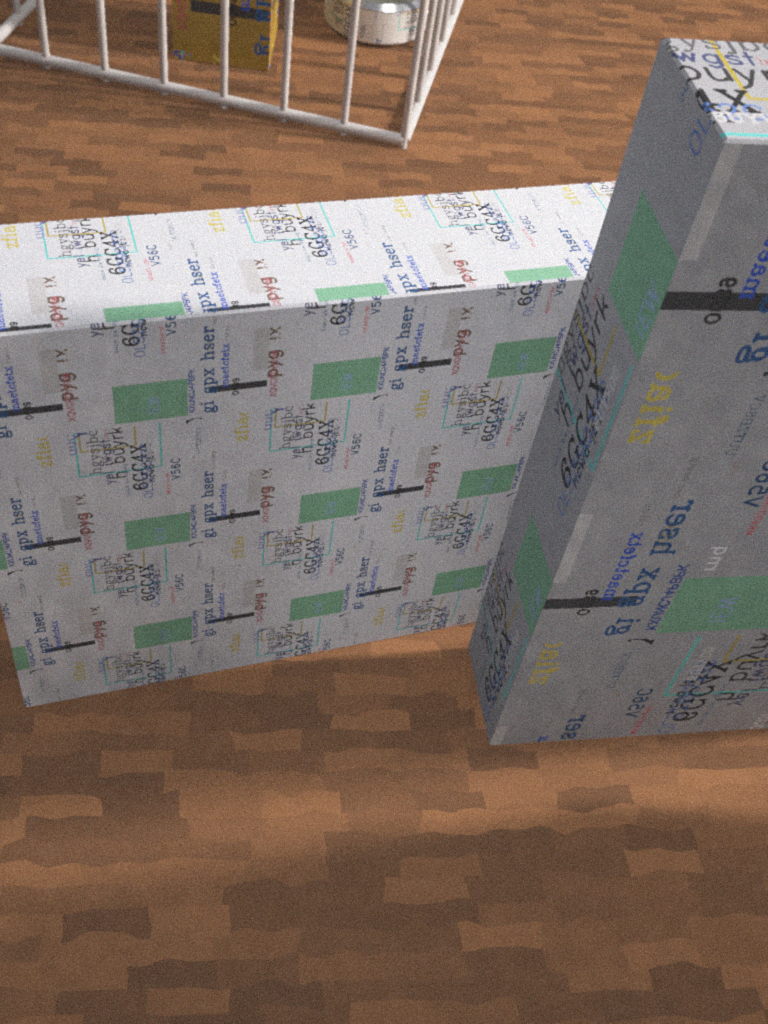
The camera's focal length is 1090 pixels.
Pixel [26, 493] lies at roughly 37.0 cm from the camera.
Seen from the camera, pixel [74, 30] lies at a depth of 85.0 cm.
In this image, the depth of pixel [401, 538] is roughly 45.4 cm.
The additional distance from the camera to pixel [383, 451], beyond pixel [709, 311], is 10.6 cm.
Relative to the camera, pixel [265, 364] sits at a depth of 35.8 cm.
Pixel [74, 30] lies at a distance from pixel [26, 493] of about 61.7 cm.
The distance from the camera to pixel [77, 429] comes out to 35.5 cm.
